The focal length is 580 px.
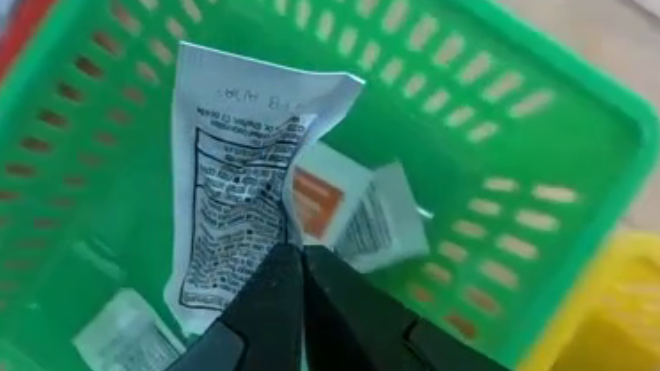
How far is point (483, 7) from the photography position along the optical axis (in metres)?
0.12

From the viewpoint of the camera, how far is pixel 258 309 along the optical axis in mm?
77

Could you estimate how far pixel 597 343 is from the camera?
169mm

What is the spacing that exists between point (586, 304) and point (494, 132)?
2.03 inches

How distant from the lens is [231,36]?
165 millimetres

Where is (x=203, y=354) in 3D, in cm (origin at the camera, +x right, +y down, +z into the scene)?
(-1.4, 1.9, 6.5)

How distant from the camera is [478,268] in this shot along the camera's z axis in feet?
0.46

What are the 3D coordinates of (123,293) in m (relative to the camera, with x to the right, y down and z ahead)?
(-0.058, 0.030, 0.156)

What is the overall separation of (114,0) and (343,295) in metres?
0.08

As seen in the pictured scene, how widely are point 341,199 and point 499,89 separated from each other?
5.0 centimetres

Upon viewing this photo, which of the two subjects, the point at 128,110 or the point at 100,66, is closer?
the point at 100,66

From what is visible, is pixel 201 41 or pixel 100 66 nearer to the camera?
pixel 100 66

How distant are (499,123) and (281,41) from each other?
0.06 m

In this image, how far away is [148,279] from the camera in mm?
164

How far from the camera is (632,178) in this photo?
0.12m

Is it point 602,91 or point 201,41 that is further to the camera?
point 201,41

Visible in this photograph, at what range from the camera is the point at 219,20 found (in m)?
0.16
